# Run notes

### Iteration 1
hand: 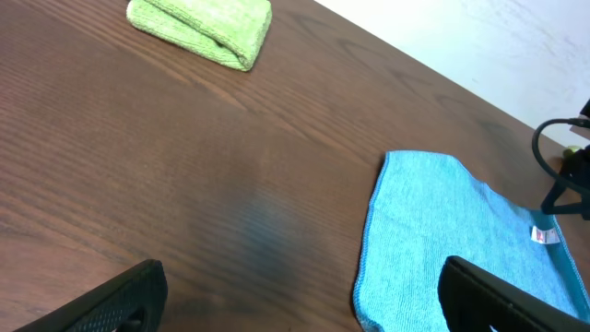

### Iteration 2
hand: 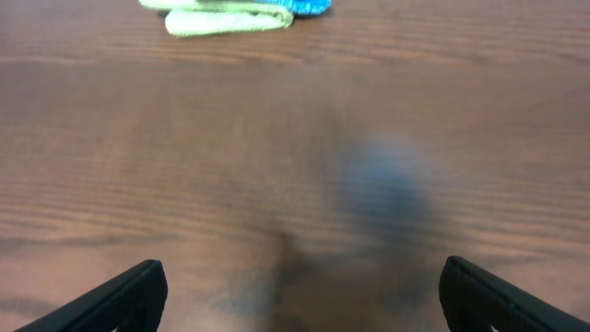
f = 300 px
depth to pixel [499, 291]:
0.066 meters
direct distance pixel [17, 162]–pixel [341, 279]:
0.289 meters
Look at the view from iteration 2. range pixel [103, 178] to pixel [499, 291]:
0.270 meters
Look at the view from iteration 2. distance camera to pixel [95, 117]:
0.277 meters
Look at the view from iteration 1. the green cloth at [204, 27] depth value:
0.308 meters
